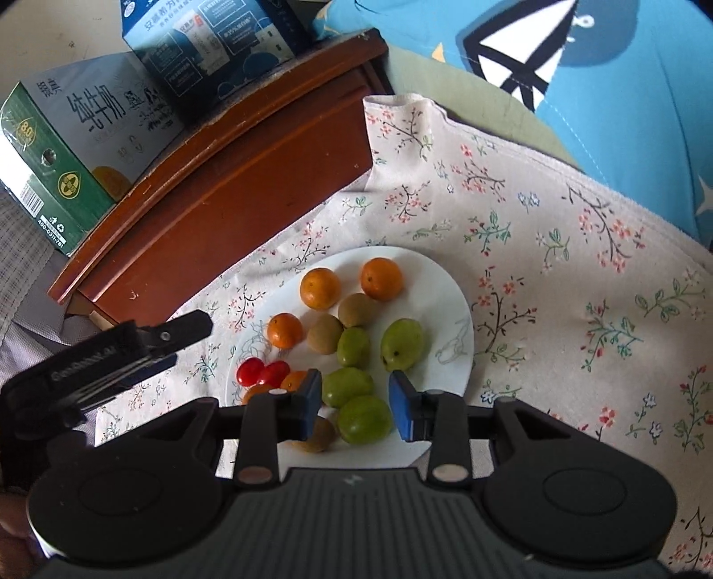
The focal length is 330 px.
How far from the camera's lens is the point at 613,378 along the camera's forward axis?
0.477 ft

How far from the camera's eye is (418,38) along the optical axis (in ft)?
0.613

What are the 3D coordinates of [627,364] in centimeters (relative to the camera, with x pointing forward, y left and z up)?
(14.4, -16.4, -3.9)

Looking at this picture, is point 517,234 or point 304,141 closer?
point 517,234

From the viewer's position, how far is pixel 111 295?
345mm

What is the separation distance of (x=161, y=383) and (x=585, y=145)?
0.443 meters

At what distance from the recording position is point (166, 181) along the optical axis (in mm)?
276

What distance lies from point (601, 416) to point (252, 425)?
0.590 ft

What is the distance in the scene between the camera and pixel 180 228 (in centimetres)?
32.8

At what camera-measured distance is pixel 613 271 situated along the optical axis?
14.0cm

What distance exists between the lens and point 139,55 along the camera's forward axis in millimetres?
360

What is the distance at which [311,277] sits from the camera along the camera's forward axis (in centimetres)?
26.8

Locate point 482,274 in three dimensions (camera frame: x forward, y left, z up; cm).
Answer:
(23.6, -9.8, 1.9)

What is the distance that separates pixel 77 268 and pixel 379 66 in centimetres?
41.1

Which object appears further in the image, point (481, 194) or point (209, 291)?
point (209, 291)

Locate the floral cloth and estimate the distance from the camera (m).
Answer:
(557, 267), 0.194 m

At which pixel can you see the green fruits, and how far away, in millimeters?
[364, 419], 179 millimeters

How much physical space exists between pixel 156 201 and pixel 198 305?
0.469ft

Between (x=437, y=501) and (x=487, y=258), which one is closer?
(x=437, y=501)
